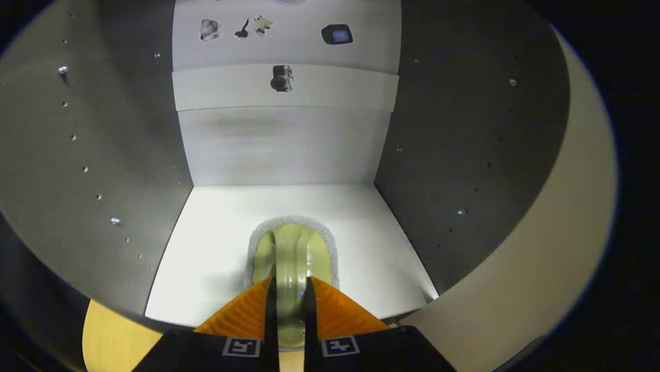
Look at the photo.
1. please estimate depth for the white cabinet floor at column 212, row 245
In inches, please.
9.8 in
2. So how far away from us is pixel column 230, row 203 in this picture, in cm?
32.8 cm
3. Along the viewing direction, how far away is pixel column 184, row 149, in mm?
304 mm
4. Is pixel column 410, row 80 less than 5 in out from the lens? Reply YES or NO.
NO
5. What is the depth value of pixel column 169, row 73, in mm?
218 mm
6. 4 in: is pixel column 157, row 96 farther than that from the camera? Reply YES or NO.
YES
